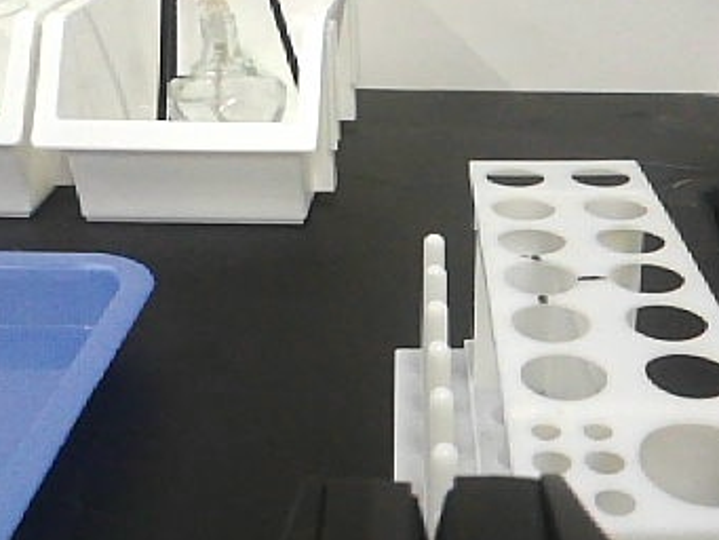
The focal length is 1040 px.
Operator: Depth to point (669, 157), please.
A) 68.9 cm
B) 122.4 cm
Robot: A
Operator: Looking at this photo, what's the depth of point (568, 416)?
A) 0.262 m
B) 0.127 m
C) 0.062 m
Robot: A
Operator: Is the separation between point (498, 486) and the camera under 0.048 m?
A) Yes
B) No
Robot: B
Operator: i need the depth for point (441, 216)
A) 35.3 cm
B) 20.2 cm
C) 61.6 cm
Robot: C
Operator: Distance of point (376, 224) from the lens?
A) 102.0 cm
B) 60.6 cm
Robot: B
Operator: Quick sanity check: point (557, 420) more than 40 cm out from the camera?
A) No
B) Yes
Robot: A
